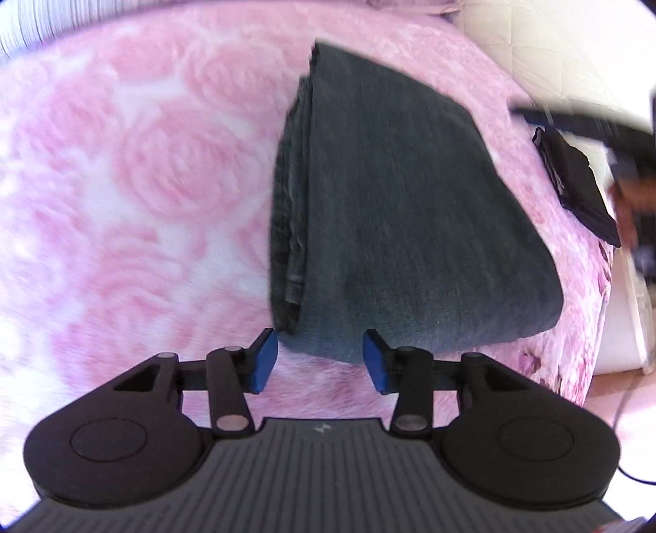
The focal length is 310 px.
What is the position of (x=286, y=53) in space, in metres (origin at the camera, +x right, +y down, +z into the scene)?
(-0.048, -0.275, 0.317)

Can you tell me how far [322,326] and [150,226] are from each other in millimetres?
143

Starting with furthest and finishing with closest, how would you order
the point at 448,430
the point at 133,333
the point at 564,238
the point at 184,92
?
the point at 564,238, the point at 184,92, the point at 133,333, the point at 448,430

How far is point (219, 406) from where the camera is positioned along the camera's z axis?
6.8 centimetres

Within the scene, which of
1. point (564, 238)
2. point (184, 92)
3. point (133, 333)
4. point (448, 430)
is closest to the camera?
point (448, 430)

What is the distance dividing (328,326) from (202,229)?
117 millimetres

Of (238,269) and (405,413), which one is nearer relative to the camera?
(405,413)

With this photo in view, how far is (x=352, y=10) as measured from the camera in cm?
45.0

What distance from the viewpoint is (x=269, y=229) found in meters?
0.217

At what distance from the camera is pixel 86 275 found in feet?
0.547

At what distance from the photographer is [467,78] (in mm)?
517

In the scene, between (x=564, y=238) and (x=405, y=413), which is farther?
(x=564, y=238)

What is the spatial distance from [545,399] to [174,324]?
0.647ft

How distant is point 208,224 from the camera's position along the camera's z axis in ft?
0.696

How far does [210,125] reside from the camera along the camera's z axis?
24.3cm

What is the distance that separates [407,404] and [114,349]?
0.596 ft

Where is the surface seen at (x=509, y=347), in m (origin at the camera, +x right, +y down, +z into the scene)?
(0.194, 0.082, 0.271)

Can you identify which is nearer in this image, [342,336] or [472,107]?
[342,336]

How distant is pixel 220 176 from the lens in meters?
0.229

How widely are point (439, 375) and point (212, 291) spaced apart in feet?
0.511

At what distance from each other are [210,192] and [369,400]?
197 millimetres

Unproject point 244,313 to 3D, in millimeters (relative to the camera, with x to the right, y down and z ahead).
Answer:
(-54, 29, 199)

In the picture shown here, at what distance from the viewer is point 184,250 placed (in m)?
0.200
